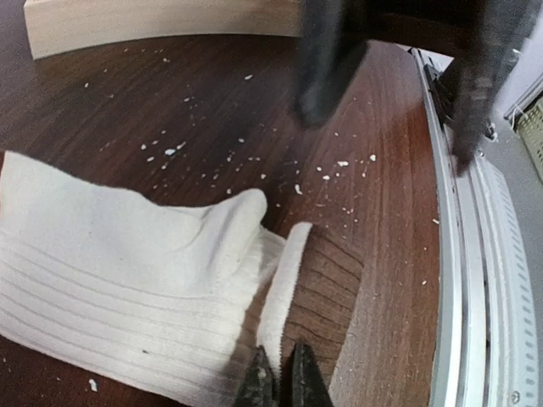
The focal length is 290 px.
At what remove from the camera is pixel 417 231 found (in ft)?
0.591

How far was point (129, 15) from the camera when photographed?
6.86 inches

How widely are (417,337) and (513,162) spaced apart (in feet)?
1.302

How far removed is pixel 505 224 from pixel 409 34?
23.6 centimetres

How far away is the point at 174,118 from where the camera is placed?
161 mm

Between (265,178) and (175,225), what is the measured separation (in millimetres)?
61

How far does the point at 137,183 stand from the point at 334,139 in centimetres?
13.7

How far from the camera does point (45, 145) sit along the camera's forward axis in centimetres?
12.1

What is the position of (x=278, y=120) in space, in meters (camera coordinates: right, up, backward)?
(0.000, 0.063, -0.191)

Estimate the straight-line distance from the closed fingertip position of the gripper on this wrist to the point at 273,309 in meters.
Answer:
0.019

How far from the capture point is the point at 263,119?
186mm

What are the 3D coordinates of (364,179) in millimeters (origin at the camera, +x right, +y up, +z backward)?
(58, 22, -188)

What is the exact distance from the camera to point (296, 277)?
3.89 inches

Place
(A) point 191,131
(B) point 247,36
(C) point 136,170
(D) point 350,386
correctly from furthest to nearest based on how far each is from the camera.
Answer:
(B) point 247,36, (A) point 191,131, (C) point 136,170, (D) point 350,386

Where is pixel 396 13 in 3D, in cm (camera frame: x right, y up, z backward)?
(5.1, 8.6, -9.7)

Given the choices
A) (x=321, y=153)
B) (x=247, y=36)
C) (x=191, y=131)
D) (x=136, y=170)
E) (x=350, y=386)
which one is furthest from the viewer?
(x=247, y=36)

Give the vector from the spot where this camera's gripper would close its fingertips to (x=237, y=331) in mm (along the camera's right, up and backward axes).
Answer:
(-16, 8, -5)

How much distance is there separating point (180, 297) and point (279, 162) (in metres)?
0.099

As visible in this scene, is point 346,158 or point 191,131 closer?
point 191,131

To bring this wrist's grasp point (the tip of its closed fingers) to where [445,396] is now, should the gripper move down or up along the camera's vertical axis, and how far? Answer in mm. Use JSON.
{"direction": "down", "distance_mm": 53}

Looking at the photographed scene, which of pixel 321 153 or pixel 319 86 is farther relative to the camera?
pixel 321 153

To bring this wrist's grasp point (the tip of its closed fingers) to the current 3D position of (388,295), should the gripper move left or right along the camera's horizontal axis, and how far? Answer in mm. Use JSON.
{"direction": "right", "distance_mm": 59}

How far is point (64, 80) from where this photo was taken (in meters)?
0.148

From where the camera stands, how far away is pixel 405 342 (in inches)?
5.19

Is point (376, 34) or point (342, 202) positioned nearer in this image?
point (376, 34)

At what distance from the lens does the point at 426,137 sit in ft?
0.855
